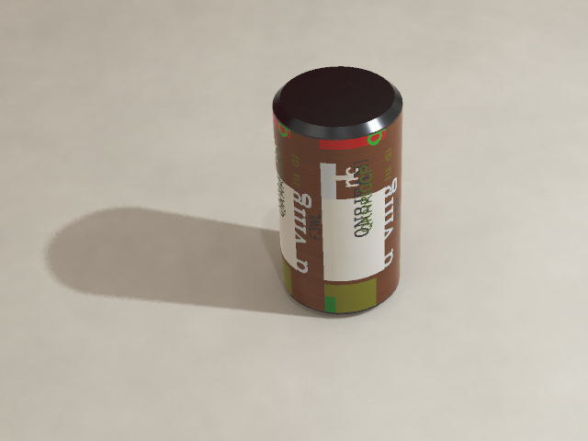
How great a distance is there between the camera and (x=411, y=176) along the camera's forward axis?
0.761 meters

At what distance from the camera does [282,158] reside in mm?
614

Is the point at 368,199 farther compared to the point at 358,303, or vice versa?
the point at 358,303

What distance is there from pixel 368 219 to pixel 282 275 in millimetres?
79

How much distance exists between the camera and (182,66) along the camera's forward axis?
881 mm

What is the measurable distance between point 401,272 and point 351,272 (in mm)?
58

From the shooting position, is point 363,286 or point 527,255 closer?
point 363,286

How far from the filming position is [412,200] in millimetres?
741

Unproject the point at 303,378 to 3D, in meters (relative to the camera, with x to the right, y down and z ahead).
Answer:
(0.005, 0.081, 0.624)

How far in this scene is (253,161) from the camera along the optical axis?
78.1 centimetres

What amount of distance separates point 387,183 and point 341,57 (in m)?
0.285

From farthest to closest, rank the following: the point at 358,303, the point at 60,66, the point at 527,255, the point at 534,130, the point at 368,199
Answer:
the point at 60,66
the point at 534,130
the point at 527,255
the point at 358,303
the point at 368,199

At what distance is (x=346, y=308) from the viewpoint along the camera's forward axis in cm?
65.3

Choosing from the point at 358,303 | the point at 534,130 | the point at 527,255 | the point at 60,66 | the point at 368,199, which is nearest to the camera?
the point at 368,199

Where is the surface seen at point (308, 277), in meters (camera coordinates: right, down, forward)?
(0.008, 0.030, 0.647)

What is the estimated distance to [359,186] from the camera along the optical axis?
0.606m

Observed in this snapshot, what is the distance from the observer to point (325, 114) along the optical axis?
1.957ft

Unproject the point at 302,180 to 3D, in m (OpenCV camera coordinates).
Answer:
(0.004, -0.020, 0.609)

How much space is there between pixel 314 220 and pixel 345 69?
8.1 cm

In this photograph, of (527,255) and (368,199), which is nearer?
(368,199)

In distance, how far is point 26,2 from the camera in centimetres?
97.2

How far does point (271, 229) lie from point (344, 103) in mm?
141

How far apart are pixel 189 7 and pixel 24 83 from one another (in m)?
0.155
